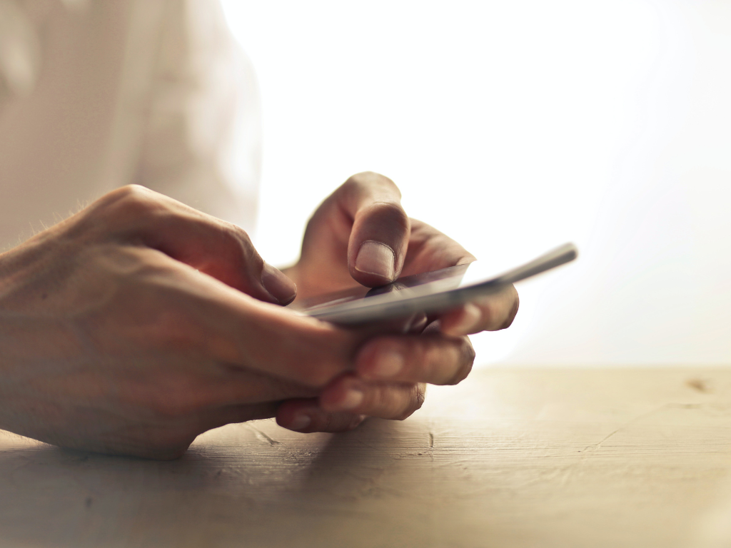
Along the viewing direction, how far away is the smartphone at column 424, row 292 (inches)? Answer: 8.6 inches
